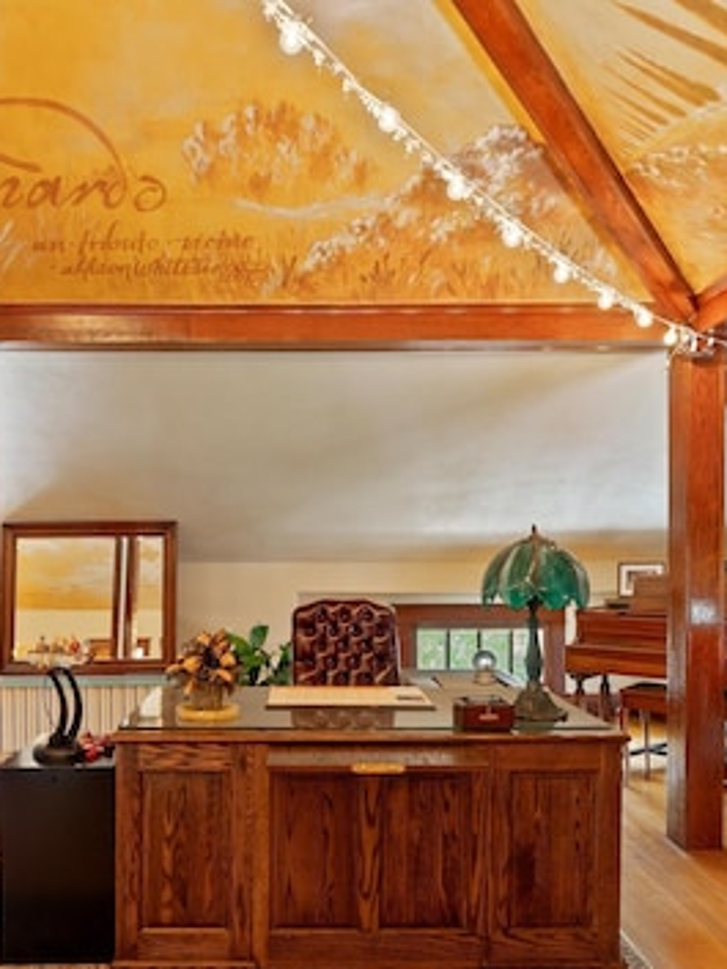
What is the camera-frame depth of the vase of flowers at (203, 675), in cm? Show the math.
Opposite edges: (206, 631), (205, 721)
Real size across the view: about 29.4 cm
Size in pixels = sqrt((206 - 205)^2 + (721 - 631)^2) = 90 px
Focal length: about 900 px
Depth = focal length * real size / size in pixels = 900 * 29.4 / 90 = 294.0 cm
